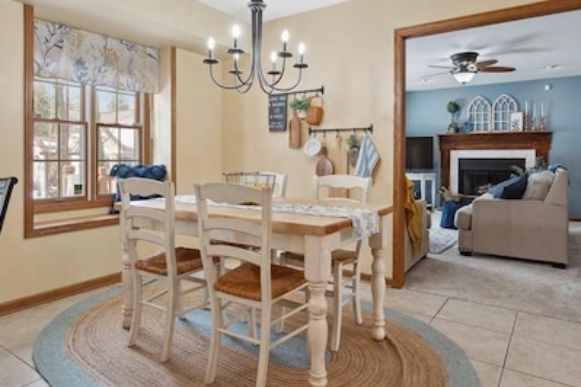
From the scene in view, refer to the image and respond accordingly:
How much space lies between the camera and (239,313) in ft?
9.19

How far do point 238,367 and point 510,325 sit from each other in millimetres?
1749

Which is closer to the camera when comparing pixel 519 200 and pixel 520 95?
pixel 519 200

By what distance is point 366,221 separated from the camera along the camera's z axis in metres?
2.11

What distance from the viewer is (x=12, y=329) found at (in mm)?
2563

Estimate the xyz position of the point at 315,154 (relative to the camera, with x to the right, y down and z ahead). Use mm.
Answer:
(229, -370, 3753)

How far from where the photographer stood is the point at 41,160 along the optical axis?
3.36 meters

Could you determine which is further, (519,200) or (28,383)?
(519,200)

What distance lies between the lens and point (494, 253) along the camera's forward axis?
4.39 metres

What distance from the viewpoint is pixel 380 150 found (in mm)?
3421

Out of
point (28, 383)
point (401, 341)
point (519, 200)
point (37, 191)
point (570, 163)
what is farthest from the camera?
point (570, 163)

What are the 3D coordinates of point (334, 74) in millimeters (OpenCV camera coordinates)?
(396, -1086, 3604)

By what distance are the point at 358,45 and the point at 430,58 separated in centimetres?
257

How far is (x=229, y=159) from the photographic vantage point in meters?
4.39

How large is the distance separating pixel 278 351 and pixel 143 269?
0.87m

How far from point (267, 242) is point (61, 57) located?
2.64 meters

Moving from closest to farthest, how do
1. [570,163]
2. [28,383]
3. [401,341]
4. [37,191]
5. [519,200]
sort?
[28,383] < [401,341] < [37,191] < [519,200] < [570,163]

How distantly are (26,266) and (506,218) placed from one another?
4.31 m

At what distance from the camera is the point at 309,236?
5.90 feet

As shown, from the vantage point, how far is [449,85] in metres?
7.45

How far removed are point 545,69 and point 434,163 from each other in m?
2.52

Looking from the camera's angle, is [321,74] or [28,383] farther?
[321,74]

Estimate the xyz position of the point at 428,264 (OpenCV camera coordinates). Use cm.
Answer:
(137, 68, 416)
